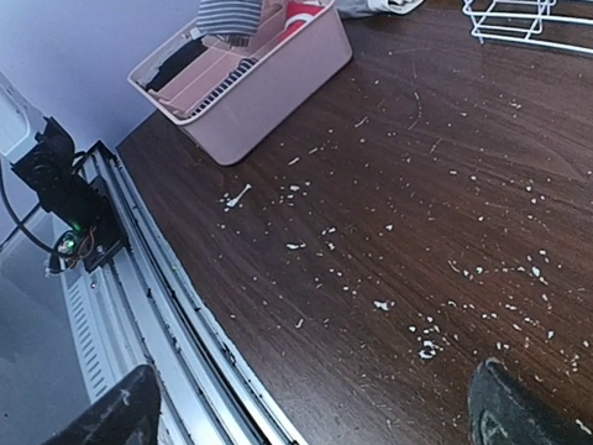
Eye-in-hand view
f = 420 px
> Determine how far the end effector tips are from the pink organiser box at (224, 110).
0.363 metres.
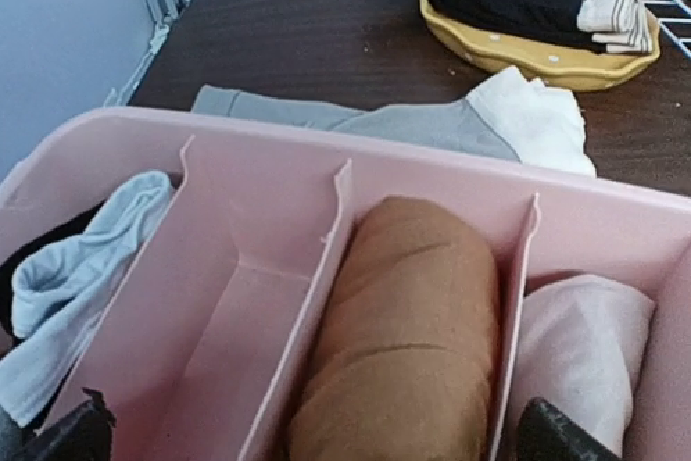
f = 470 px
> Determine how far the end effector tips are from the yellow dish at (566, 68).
0.273 metres.
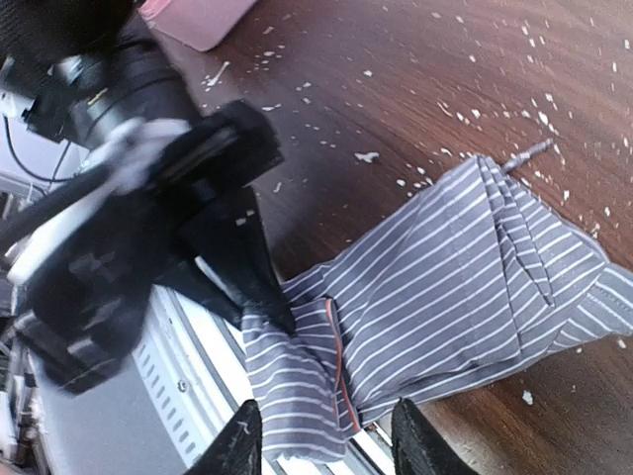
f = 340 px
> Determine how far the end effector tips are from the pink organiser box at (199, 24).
0.365 metres.
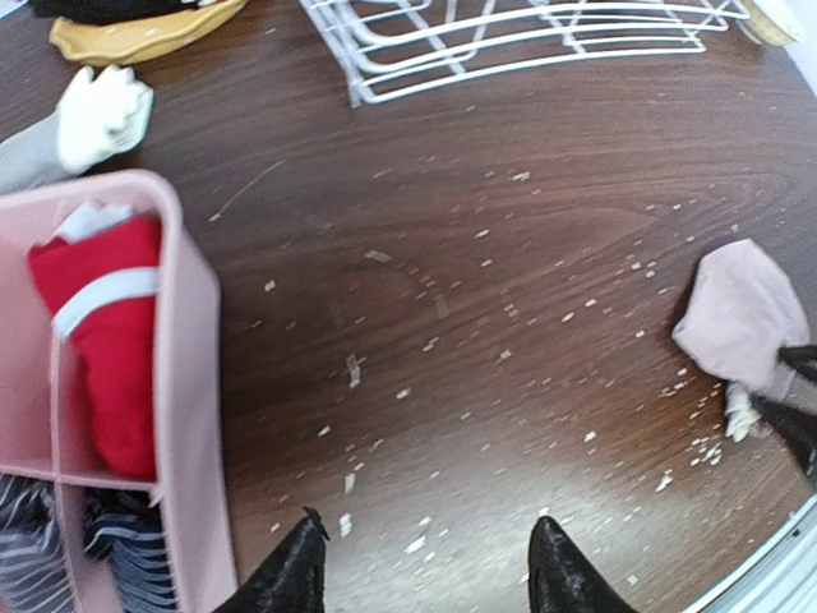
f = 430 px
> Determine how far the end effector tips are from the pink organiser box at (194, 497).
0.101 metres.
